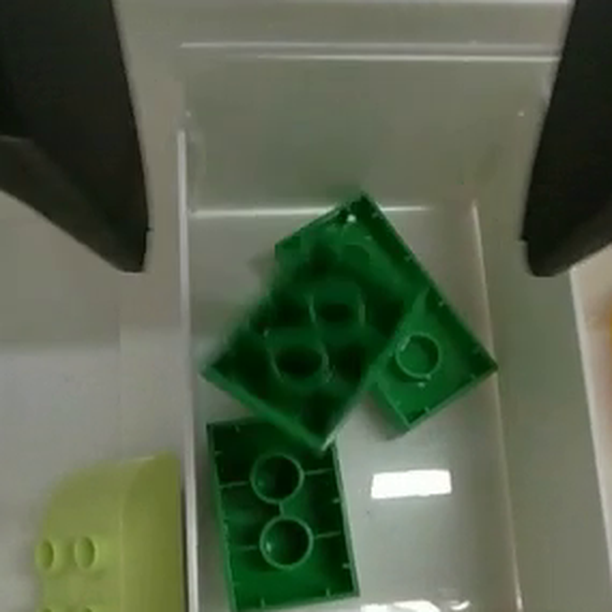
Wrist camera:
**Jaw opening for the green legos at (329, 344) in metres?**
around 0.035 metres

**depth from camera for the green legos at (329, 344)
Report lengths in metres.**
around 0.215 metres

